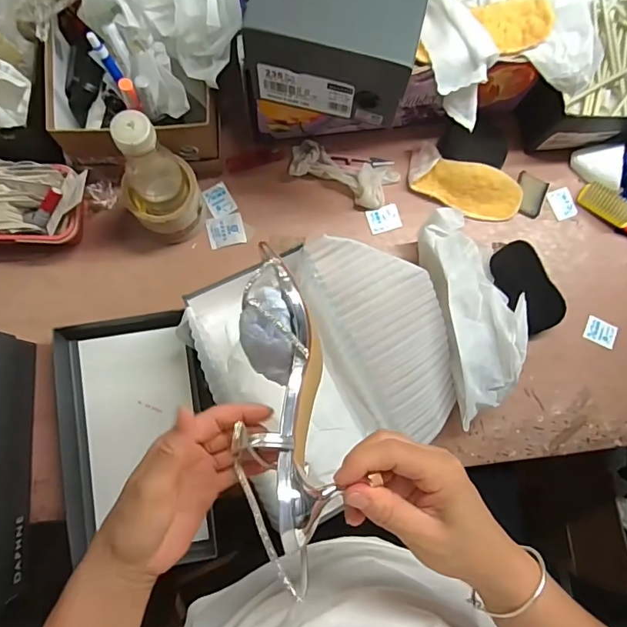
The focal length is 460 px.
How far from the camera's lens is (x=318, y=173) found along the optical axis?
658mm

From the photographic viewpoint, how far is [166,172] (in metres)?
0.55

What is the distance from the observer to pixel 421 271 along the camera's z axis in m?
0.56

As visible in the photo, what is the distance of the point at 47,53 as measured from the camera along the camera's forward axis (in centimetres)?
55.2

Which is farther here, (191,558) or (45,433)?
(45,433)

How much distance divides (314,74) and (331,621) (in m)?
0.48

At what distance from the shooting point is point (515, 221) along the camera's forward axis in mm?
690

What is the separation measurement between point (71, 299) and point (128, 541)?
41.8cm

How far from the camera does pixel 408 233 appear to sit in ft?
2.20

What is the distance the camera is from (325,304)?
0.56m

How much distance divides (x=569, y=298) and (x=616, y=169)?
199 millimetres

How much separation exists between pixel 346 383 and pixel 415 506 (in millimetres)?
324

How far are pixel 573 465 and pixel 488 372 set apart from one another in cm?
63.3

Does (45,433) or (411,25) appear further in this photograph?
(45,433)

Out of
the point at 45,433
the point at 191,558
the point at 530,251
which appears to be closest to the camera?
the point at 191,558

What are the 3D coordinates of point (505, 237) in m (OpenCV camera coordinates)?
(0.280, -0.111, 0.679)

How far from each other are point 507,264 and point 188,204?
17.00 inches

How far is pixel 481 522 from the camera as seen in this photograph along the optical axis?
0.966 feet

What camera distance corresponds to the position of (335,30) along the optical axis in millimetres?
442

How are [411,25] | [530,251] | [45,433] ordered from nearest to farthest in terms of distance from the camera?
[411,25] → [45,433] → [530,251]

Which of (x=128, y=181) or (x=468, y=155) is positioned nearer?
(x=128, y=181)

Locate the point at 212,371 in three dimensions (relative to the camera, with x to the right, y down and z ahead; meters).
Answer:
(-0.110, 0.064, 0.508)

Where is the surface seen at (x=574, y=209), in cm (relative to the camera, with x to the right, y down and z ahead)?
(38.2, -15.1, 68.2)
